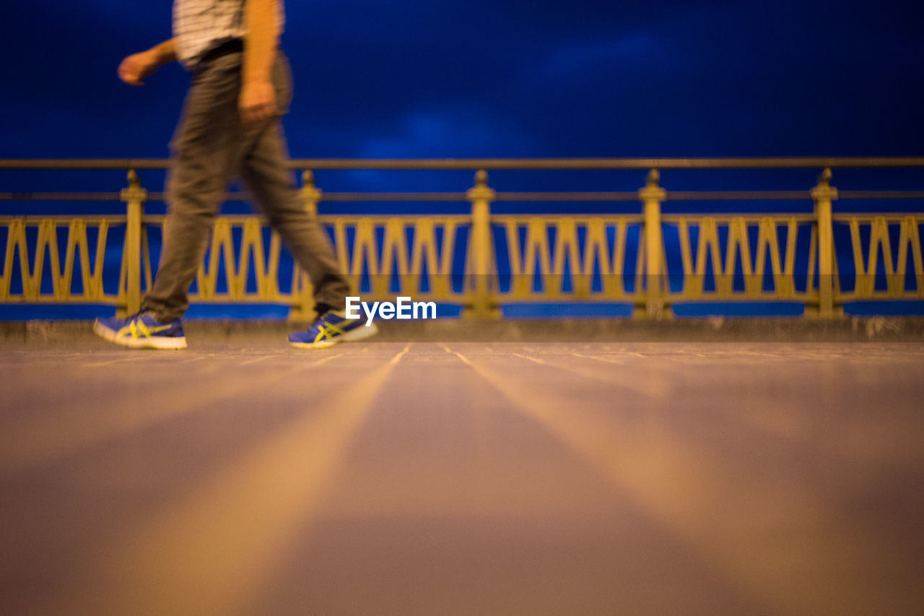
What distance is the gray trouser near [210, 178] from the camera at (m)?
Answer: 3.918
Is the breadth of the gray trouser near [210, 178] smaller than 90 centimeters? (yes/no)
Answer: yes
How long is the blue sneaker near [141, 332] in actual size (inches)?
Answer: 12.2
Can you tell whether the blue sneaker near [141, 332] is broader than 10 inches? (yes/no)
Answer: no
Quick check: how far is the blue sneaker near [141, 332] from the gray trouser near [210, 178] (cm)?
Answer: 56.7
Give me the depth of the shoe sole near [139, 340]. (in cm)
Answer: 395.9
